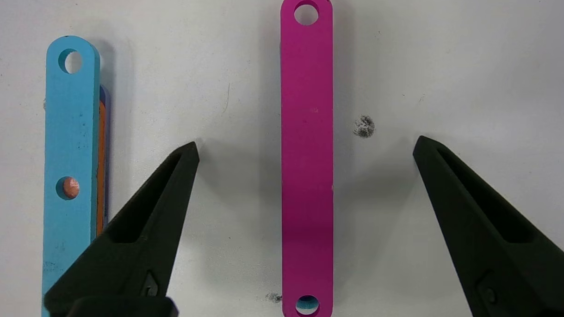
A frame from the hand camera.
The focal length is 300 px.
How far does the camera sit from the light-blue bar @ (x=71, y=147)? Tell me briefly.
Maybe 11.8 centimeters.

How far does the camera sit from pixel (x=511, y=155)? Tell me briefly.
Maybe 12.3 centimeters.

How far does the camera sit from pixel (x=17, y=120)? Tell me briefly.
Maybe 13.0 centimeters.

